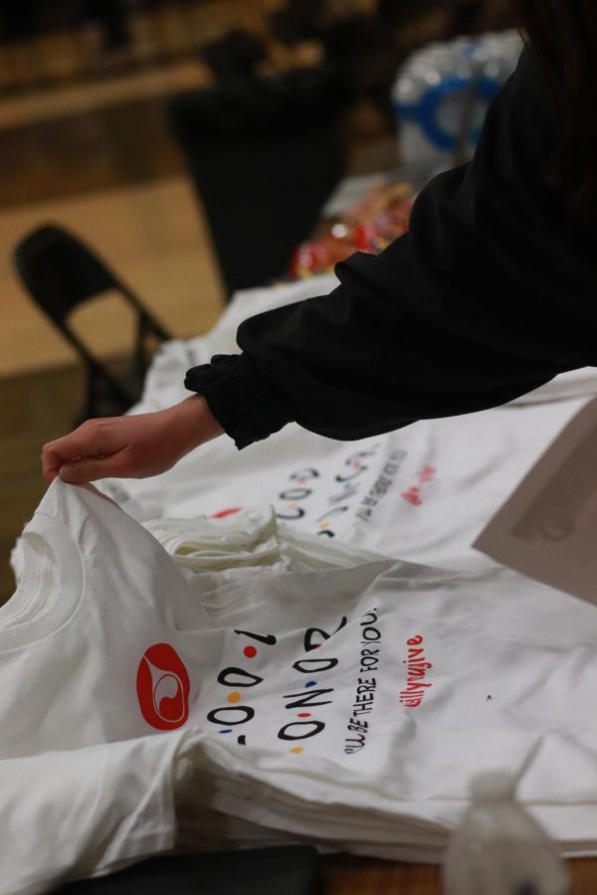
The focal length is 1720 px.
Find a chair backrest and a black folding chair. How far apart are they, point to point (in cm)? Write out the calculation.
Chair backrest: pixel (61, 270), depth: about 450.1 cm
Black folding chair: pixel (74, 286), depth: about 454.2 cm
Offset across the image: about 4.8 cm
Depth offset = 454.2 - 450.1 = 4.1 cm
Straight-line distance = sqrt(offset across the image^2 + depth offset^2) = sqrt(4.8^2 + 4.1^2) = 6.3 cm
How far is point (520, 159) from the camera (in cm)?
267.1
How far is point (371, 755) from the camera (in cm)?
256.9
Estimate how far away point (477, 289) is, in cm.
270.7
